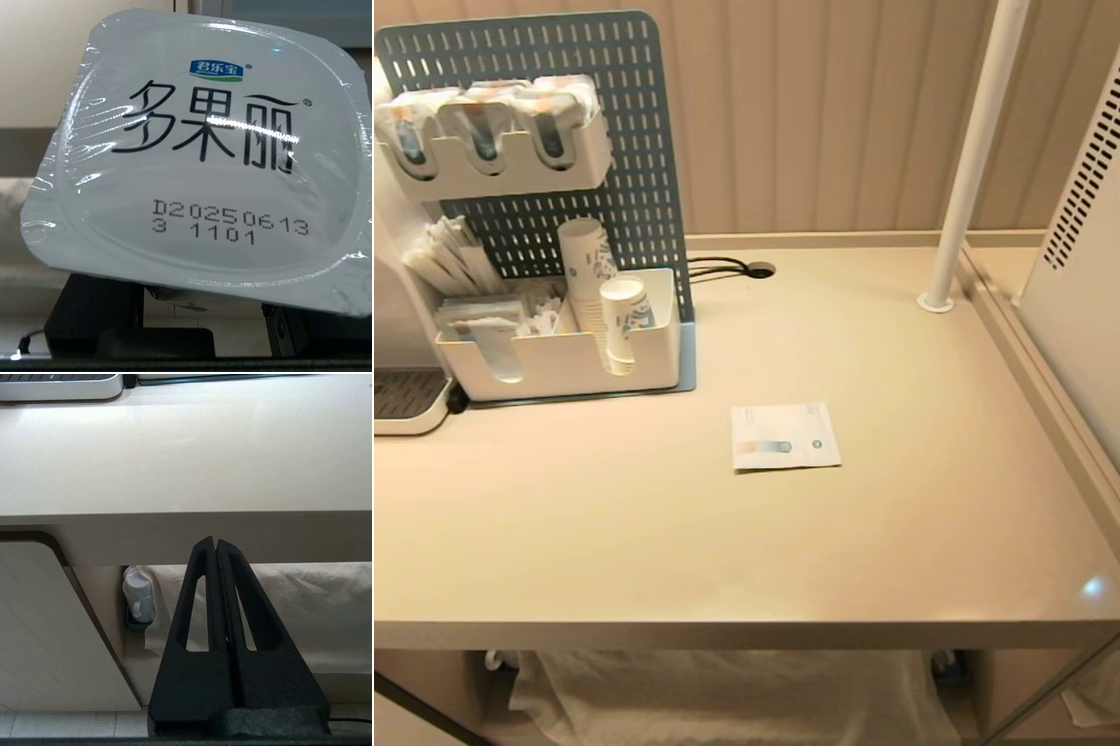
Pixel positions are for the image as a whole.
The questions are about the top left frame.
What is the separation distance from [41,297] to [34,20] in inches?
28.51

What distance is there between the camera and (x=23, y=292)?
843mm

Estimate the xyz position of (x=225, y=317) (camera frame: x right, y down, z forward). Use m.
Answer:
(0.126, 0.427, 1.091)

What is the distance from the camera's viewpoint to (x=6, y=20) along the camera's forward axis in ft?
1.444

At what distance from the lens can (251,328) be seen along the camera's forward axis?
1088 millimetres

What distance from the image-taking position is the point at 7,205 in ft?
2.193

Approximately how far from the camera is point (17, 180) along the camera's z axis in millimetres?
660

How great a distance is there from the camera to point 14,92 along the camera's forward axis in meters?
0.359

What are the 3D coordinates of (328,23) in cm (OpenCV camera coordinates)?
(15.4, -17.7, 37.0)

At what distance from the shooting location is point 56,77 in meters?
0.374

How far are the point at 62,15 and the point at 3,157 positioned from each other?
0.711 ft

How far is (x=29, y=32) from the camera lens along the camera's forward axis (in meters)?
0.423

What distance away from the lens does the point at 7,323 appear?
1.058 m

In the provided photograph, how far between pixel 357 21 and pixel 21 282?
79.0 centimetres

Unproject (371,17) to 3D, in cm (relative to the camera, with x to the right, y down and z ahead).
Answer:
(19.8, -18.1, 36.8)

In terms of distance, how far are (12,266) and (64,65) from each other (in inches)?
21.65
